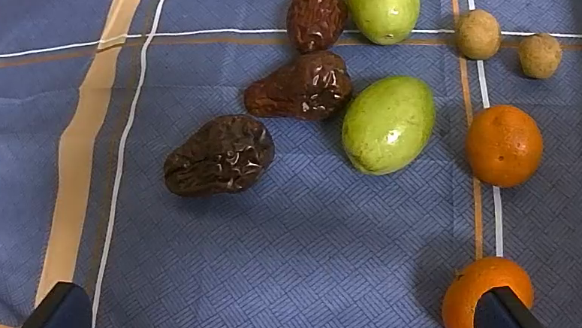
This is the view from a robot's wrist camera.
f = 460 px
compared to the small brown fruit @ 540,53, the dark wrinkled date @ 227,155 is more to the left in this shot.
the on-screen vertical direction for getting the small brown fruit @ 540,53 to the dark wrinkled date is down
